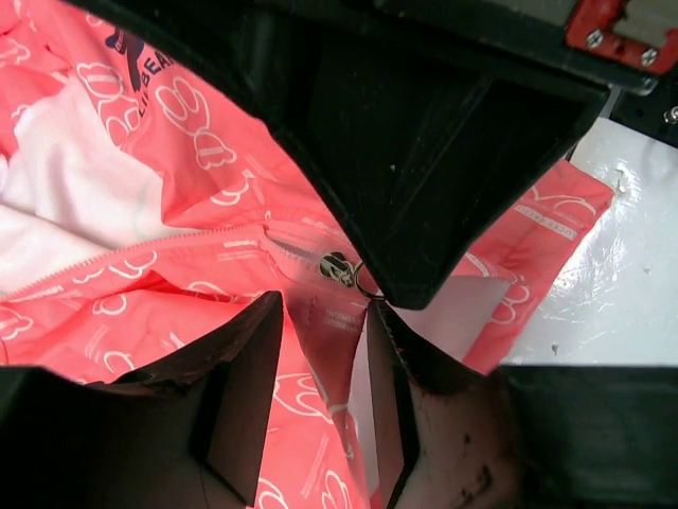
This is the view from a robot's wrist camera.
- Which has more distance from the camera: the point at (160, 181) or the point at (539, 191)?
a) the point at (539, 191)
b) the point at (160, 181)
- b)
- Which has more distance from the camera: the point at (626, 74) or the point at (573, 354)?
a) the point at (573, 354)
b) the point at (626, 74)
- a)
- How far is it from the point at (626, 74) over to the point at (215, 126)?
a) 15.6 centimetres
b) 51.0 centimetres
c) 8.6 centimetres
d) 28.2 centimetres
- d)
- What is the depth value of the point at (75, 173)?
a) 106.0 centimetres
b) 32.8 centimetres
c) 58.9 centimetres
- b)
